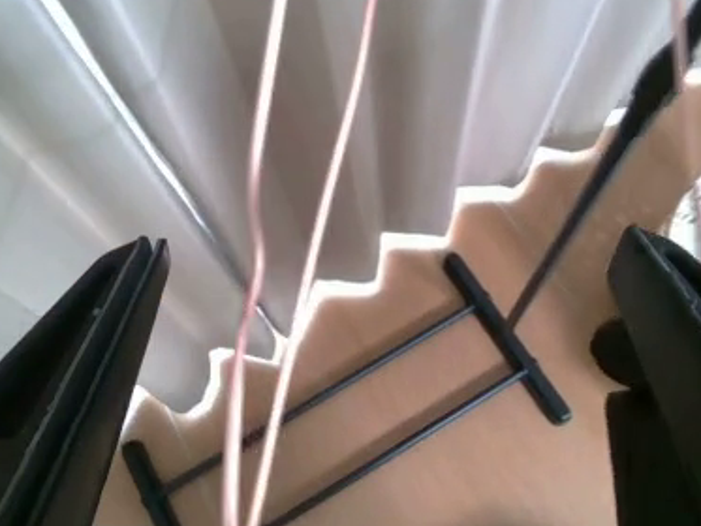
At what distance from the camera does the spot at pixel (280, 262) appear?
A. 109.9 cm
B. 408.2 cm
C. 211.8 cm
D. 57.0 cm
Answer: A.
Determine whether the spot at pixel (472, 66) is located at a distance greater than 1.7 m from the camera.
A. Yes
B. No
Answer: B.
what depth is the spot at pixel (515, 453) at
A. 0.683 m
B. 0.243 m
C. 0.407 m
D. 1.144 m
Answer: D.
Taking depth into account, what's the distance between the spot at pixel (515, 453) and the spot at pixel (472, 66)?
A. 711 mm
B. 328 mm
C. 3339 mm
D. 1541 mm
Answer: A.
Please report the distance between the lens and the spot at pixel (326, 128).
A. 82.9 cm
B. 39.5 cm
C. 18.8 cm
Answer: A.
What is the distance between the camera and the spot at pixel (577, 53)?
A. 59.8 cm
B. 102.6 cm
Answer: B.
